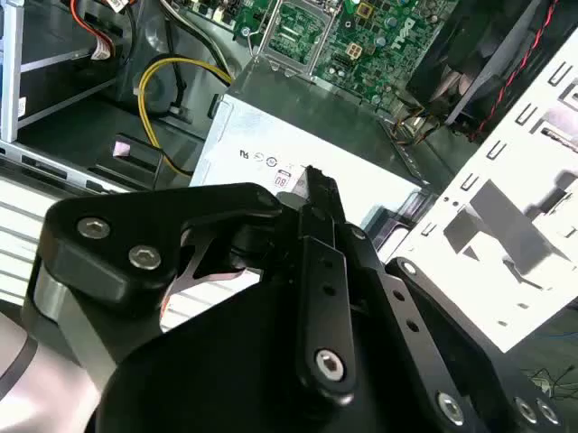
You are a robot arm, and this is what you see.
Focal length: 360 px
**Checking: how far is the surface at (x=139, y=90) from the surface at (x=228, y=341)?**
250 millimeters

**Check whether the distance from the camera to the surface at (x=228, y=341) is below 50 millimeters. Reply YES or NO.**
NO

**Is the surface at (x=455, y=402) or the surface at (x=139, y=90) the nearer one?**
the surface at (x=455, y=402)

